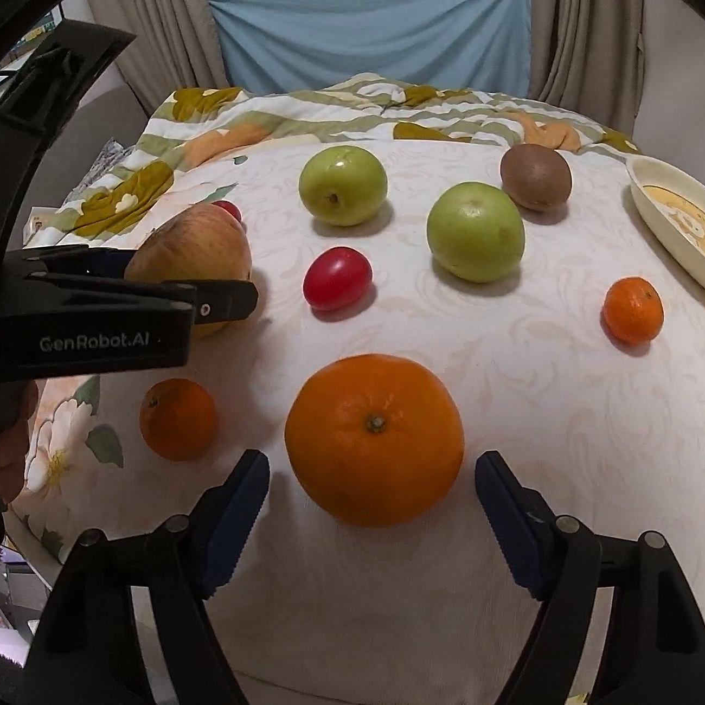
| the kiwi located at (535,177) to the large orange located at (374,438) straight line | 191 millimetres |
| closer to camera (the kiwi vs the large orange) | the large orange |
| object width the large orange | 55 millimetres |
